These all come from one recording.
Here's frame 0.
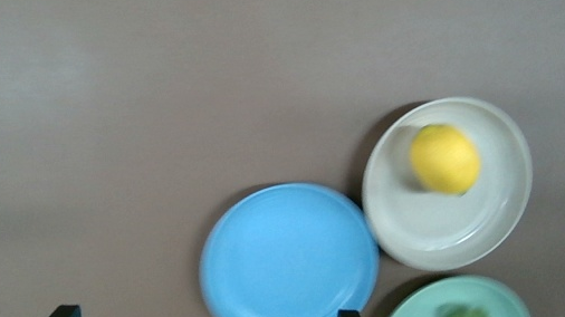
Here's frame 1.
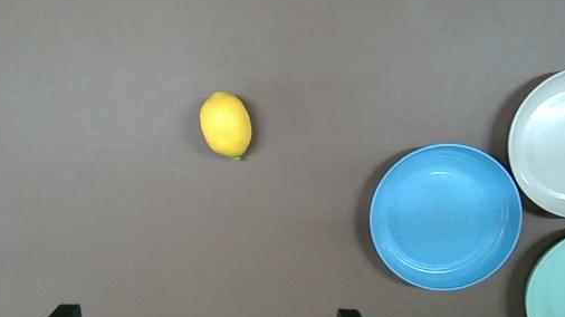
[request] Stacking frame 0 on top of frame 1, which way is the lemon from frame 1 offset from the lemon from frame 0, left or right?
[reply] left
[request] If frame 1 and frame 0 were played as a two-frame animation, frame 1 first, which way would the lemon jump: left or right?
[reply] right
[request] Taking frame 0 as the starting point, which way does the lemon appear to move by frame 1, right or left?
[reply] left
